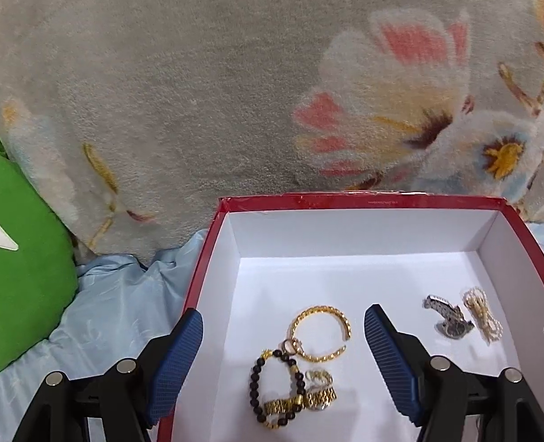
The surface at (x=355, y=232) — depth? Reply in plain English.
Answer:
In camera coordinates, the surface at (x=355, y=232) has a depth of 0.288m.
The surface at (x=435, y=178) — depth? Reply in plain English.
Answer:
In camera coordinates, the surface at (x=435, y=178) has a depth of 0.280m.
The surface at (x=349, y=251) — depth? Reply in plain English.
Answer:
In camera coordinates, the surface at (x=349, y=251) has a depth of 0.306m.
